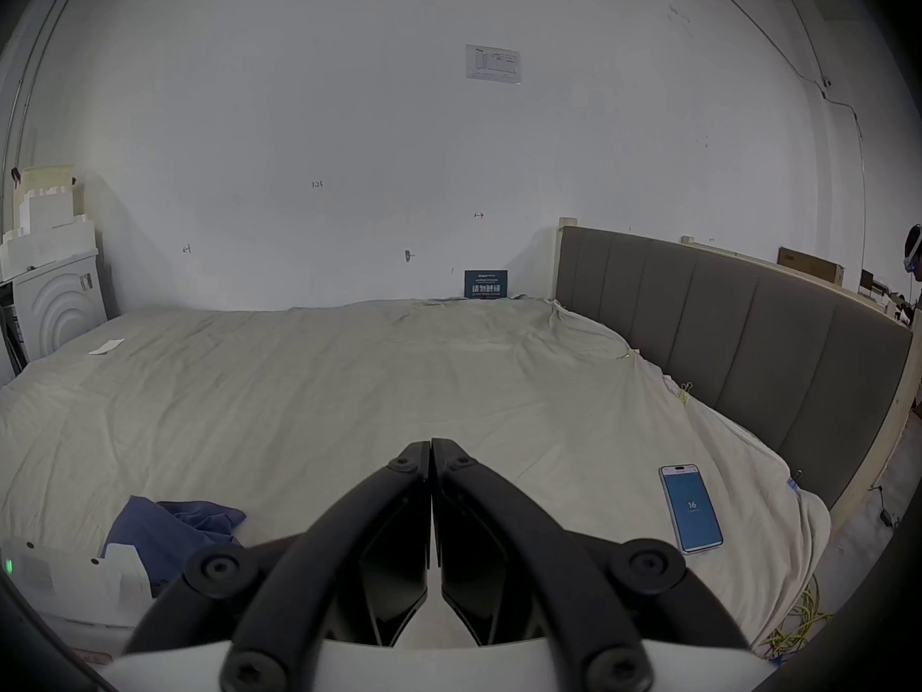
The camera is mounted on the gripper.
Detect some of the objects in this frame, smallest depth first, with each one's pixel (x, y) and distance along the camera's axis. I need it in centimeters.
1. white paper card: [488, 63]; 90.4 cm
2. dark blue box: [486, 284]; 118.7 cm

